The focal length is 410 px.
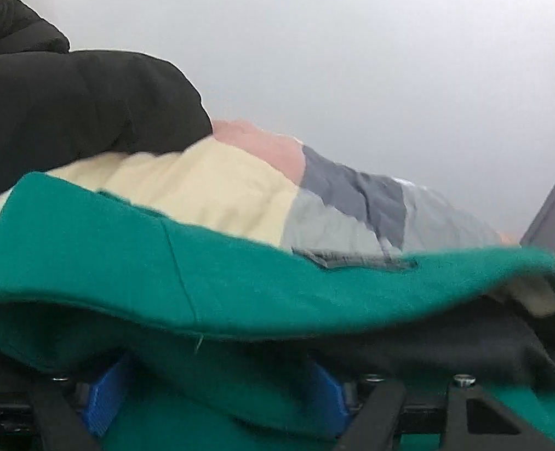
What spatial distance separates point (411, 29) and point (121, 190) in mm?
1462

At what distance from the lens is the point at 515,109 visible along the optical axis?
153.3 cm

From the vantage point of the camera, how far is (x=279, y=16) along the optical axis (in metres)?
1.42

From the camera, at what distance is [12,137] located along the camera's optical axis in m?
0.29

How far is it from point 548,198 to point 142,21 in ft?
6.53

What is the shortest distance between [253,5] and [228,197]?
4.198ft

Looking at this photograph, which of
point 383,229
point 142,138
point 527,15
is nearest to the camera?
point 142,138

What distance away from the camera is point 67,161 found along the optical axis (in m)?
0.34

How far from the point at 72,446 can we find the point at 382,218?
1.607ft

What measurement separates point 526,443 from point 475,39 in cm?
174.9

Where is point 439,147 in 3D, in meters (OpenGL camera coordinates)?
(0.695, 0.336, -1.637)

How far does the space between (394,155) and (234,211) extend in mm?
1409

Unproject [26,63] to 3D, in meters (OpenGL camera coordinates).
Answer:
(-0.230, 0.161, -0.316)

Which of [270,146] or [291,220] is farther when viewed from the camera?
[270,146]

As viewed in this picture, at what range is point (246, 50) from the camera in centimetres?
148.6

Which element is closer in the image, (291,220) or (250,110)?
(291,220)

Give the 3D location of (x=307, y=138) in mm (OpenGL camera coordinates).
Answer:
(125, 354, -1648)

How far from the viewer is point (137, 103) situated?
1.339 feet

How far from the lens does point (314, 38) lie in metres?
1.46

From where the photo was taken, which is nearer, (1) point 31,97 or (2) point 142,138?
(1) point 31,97

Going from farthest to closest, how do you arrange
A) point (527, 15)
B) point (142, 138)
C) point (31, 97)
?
1. point (527, 15)
2. point (142, 138)
3. point (31, 97)

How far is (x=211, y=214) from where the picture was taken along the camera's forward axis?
1.226 feet

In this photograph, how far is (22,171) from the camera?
0.30 metres
